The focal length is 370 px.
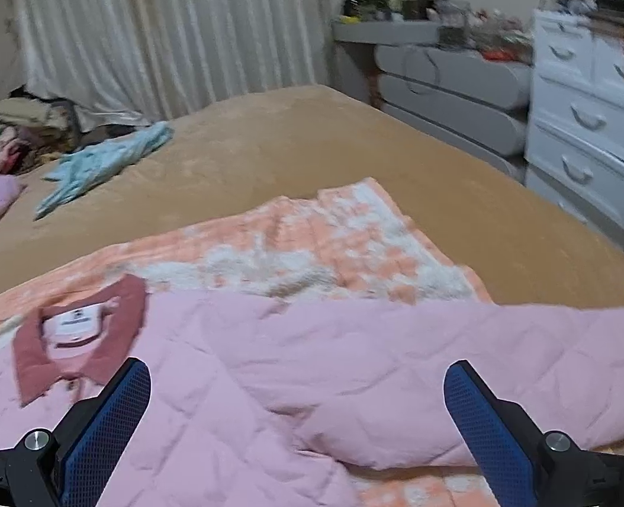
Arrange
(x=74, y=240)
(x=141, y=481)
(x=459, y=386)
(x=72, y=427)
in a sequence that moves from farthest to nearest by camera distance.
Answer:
(x=74, y=240), (x=141, y=481), (x=459, y=386), (x=72, y=427)

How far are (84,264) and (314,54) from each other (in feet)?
7.922

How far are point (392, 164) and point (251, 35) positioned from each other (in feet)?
6.937

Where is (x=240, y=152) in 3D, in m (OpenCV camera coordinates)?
(-0.181, -0.258, 0.889)

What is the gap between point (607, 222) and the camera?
0.903 meters

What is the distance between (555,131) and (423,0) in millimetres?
1294

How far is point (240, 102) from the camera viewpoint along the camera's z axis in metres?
1.418

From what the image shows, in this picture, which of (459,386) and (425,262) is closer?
(459,386)

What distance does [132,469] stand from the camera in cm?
24.7

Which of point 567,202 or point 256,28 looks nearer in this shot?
point 567,202

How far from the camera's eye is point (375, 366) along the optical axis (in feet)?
0.931

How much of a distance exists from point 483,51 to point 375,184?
1.189 meters

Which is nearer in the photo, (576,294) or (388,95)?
(576,294)

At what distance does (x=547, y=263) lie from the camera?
1.312ft

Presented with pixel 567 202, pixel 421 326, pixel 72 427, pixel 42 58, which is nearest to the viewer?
pixel 72 427

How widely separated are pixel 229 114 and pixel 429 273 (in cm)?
111.2

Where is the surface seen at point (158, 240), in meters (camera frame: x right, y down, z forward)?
(-0.252, -0.022, 0.564)

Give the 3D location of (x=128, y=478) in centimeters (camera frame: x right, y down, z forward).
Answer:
(-15.7, 19.3, 23.9)

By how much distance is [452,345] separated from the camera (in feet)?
0.968

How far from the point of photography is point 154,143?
1096mm

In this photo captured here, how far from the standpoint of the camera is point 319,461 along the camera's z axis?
0.807 feet

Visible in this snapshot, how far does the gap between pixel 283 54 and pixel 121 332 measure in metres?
2.500

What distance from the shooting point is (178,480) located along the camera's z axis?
0.237 m
